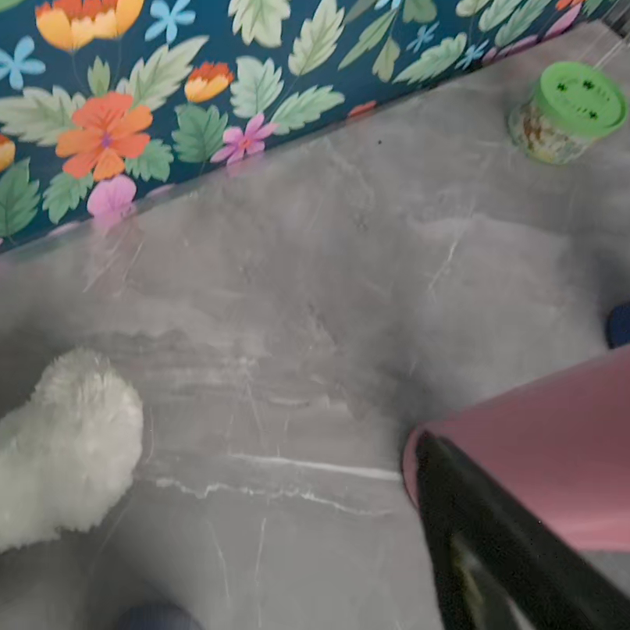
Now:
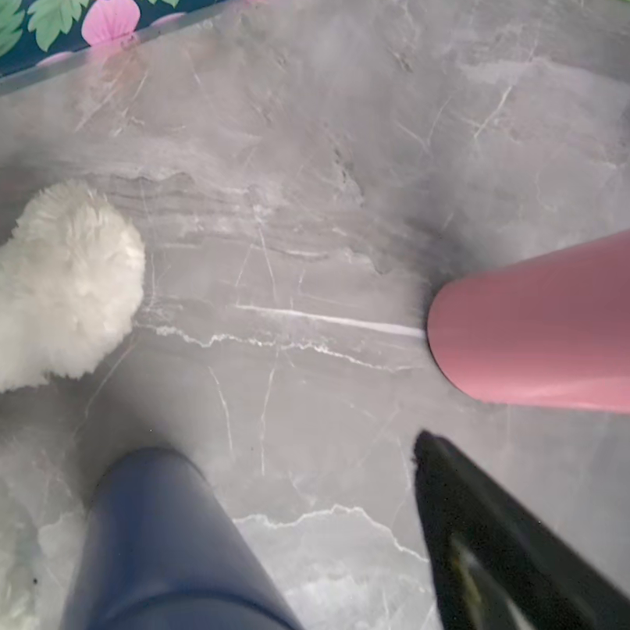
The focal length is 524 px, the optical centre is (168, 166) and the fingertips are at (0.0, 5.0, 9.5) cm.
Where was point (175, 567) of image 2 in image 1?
out of view
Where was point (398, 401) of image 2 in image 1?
[382, 546]
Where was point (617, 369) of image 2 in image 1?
[578, 506]
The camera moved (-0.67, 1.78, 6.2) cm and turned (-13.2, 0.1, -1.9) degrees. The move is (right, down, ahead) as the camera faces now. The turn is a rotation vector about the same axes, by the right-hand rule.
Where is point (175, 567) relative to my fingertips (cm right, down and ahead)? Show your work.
In image 1: out of view, so can't triangulate
Depth by eye: about 13.9 cm
Right of the camera: about 0.2 cm
Down from the camera: about 10.0 cm
From the fingertips = (right, down, depth) - fingertips = (0.2, 10.0, 13.9) - (0.0, 5.0, 9.5) = (0.2, 5.0, 4.4) cm
Between the fingers? no
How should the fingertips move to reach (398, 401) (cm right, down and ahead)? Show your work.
In image 1: (382, 546)
Lens distortion: small, but non-square pixels can throw off triangulation
Depth by eye: about 29.1 cm
Right of the camera: about 12.8 cm
Down from the camera: about 12.3 cm
From the fingertips = (right, down, depth) - fingertips = (12.8, 12.3, 29.1) - (0.0, 5.0, 9.5) = (12.8, 7.3, 19.6) cm
Between the fingers? no
